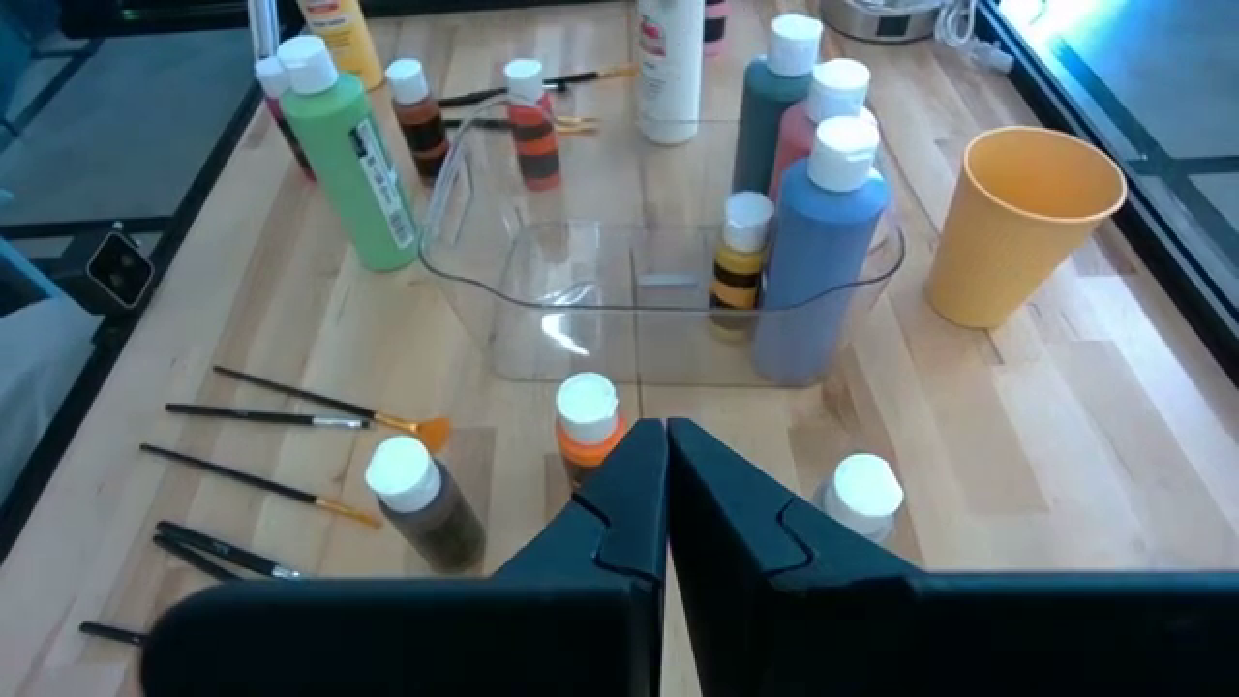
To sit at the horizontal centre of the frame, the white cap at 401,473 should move right.
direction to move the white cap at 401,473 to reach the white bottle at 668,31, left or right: right
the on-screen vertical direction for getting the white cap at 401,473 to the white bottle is up
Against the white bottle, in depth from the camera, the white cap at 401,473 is closer.
